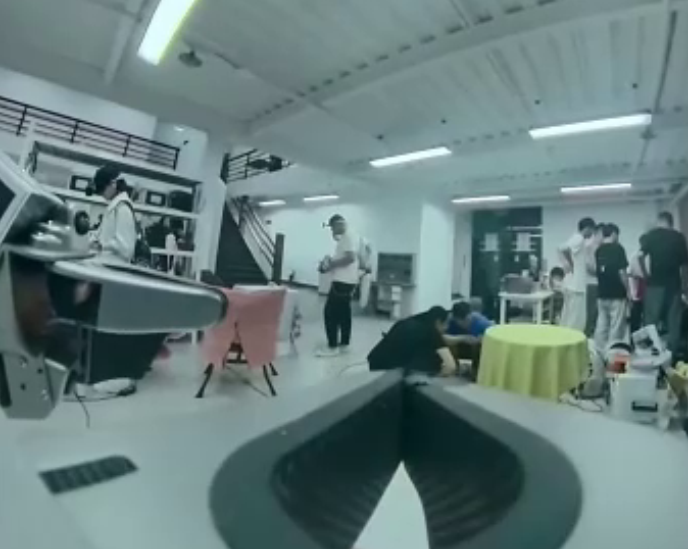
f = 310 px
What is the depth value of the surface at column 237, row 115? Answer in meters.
3.940 meters
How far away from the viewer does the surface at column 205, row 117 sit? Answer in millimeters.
3805 millimeters
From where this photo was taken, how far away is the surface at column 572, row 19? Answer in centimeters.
116.5 centimeters
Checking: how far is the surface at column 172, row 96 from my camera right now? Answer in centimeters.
347.5 centimeters
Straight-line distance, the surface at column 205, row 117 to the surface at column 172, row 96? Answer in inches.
20.3 inches
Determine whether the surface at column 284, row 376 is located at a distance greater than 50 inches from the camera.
Yes
